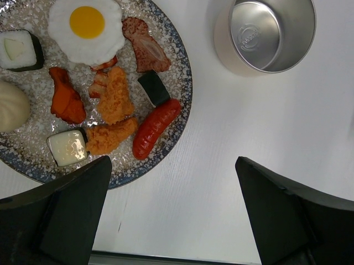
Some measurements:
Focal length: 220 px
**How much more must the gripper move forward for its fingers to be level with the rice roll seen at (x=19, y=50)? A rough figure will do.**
about 15cm

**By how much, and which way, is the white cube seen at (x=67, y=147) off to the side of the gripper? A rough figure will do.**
left: 14cm

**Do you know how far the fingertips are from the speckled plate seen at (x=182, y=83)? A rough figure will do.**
about 17cm

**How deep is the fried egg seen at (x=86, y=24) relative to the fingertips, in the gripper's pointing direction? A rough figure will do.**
about 18cm

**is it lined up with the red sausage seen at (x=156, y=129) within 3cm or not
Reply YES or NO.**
NO

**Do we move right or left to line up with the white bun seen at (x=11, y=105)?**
left

